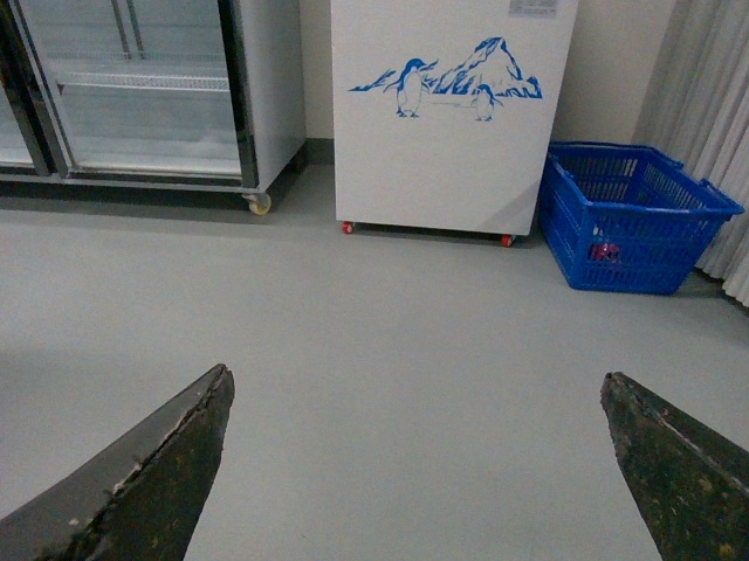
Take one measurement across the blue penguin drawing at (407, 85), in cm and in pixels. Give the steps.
Real size ≈ 12.3 cm
Edge pixels: (397, 114), (416, 59)
Size in the image = √((416 - 397)² + (114 - 59)²) = 58 px
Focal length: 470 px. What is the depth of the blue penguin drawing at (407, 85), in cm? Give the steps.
Distance = focal length · real size / size in the image = 470 · 12.3 / 58 = 99.7 cm
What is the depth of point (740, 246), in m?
1.01
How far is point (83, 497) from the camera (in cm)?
6.3
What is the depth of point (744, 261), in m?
0.99
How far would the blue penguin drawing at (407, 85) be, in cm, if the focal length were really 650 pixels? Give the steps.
Distance = focal length · real size / size in the image = 650 · 12.3 / 58 = 137.8 cm
